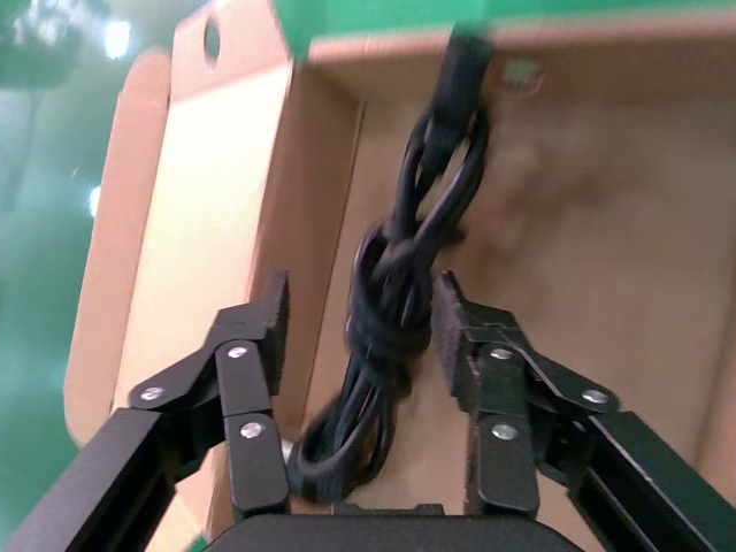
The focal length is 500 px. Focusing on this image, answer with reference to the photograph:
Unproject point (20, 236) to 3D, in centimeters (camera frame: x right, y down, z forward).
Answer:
(-32.9, -3.8, 44.8)

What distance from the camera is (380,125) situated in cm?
27.3

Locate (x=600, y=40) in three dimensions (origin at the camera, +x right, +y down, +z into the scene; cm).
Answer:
(8.3, -8.4, 18.5)

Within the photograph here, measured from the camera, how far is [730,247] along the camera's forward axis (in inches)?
7.75

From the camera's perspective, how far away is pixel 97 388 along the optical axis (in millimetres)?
348

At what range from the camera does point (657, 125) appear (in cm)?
21.1

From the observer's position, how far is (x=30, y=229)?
1.445 feet

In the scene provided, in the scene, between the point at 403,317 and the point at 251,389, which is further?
the point at 403,317

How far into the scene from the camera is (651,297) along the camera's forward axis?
0.209 metres

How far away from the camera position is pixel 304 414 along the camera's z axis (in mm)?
280

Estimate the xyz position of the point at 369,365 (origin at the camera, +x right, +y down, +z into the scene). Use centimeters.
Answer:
(0.0, 3.8, 21.4)

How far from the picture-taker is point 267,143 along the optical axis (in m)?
0.245

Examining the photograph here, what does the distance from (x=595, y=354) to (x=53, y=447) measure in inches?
16.53

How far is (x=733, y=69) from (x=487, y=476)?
0.177 m

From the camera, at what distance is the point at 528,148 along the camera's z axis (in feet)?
0.770

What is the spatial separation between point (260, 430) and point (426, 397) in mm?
163

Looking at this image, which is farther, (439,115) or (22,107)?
(22,107)

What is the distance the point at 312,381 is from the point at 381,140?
0.138 m

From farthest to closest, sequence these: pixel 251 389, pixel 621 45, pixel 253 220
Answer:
pixel 253 220 > pixel 621 45 > pixel 251 389

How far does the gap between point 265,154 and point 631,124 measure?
16.3cm

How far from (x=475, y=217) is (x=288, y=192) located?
0.093m

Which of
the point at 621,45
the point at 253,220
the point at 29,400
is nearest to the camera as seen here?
the point at 621,45
